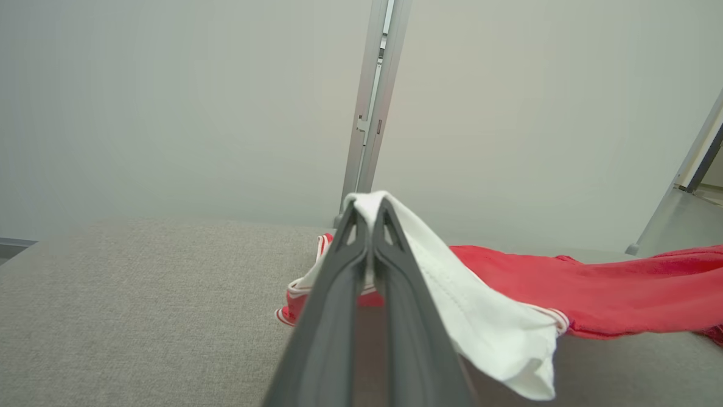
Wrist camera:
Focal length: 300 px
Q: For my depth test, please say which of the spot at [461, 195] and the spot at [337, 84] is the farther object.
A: spot at [461, 195]
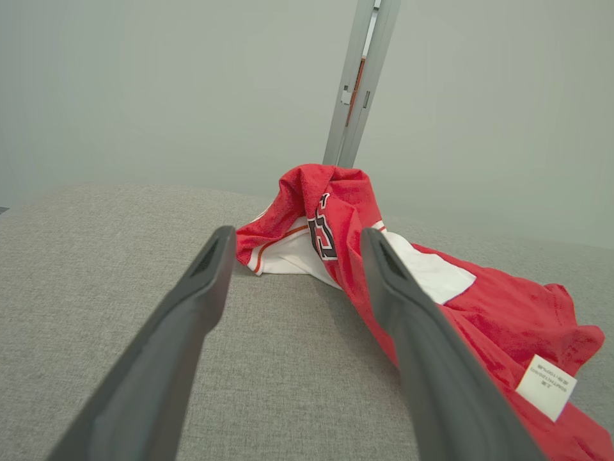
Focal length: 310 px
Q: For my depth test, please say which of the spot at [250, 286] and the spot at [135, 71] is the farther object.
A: spot at [135, 71]
